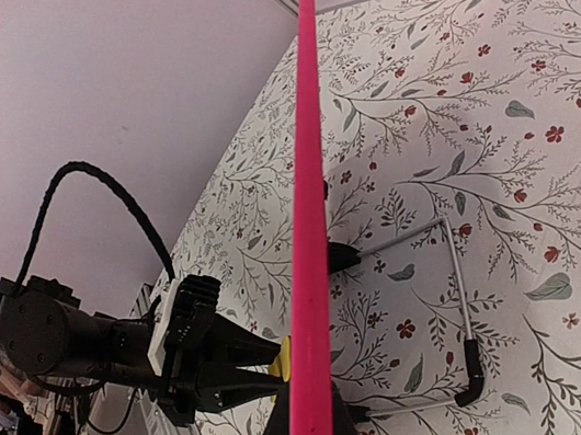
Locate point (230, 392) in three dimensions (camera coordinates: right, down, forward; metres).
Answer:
(-0.050, 0.145, 0.284)

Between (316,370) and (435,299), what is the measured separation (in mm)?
241

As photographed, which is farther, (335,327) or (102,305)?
(102,305)

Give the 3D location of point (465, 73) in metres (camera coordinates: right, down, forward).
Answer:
(0.182, -0.149, 0.341)

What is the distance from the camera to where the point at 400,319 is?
0.293m

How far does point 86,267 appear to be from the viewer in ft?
2.411

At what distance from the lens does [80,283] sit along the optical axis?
73.7 centimetres

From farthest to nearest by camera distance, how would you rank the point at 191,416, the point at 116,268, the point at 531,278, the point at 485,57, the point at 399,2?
the point at 116,268 → the point at 399,2 → the point at 485,57 → the point at 191,416 → the point at 531,278

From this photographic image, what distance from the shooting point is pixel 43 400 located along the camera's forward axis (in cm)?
112.5

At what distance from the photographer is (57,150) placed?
0.636m

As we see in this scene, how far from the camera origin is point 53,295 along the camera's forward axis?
29.8 centimetres

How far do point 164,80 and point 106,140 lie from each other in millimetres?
170

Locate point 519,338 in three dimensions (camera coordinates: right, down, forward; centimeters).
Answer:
(15.3, 8.3, 21.1)

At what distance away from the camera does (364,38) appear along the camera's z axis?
1.726 ft

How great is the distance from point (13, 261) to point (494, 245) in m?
0.835

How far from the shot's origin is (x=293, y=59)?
69.9 cm

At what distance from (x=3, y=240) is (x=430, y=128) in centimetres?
79.4

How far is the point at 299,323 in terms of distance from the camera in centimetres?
6.8

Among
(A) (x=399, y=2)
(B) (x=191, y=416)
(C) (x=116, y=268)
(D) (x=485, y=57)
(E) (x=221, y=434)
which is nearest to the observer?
(B) (x=191, y=416)

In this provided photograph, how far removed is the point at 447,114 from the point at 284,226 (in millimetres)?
243

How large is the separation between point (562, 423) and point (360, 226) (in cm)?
26.1

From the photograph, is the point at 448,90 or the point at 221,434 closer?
the point at 448,90

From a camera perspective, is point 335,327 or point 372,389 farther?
point 335,327
